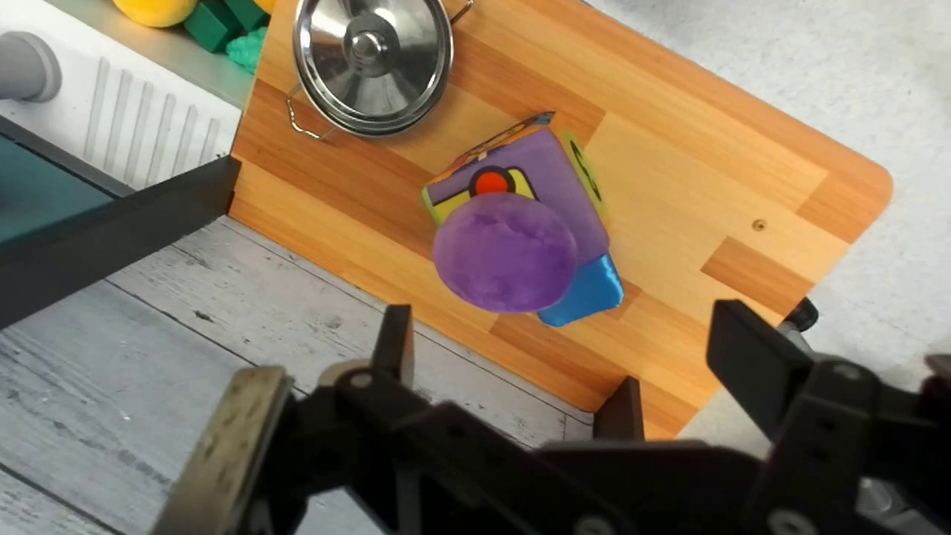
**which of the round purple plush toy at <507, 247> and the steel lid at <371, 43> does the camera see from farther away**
steel lid

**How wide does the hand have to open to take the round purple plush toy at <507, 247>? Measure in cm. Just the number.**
6.6

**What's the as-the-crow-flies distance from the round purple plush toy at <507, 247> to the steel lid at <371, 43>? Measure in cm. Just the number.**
17.1

